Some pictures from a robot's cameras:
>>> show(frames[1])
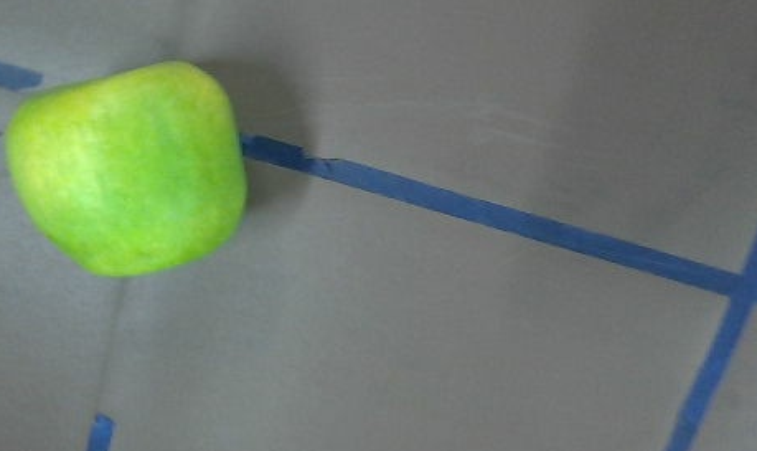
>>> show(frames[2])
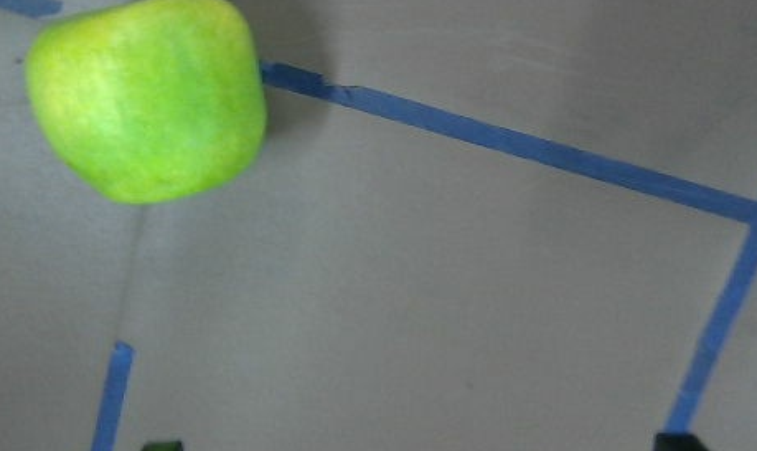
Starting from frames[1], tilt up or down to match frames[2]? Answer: down
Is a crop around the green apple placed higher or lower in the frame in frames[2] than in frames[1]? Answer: higher
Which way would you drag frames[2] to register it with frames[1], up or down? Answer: down
